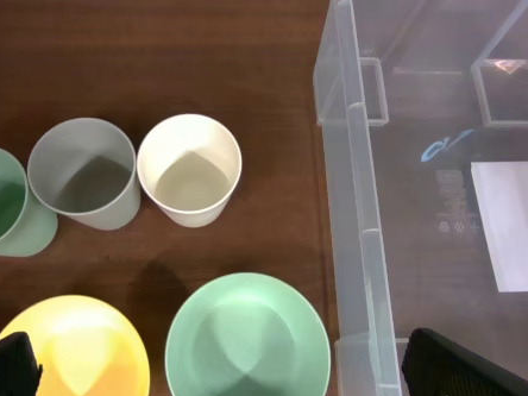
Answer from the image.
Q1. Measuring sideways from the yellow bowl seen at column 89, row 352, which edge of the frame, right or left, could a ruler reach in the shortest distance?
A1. Left

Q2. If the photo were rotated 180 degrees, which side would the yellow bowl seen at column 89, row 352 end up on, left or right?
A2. Right

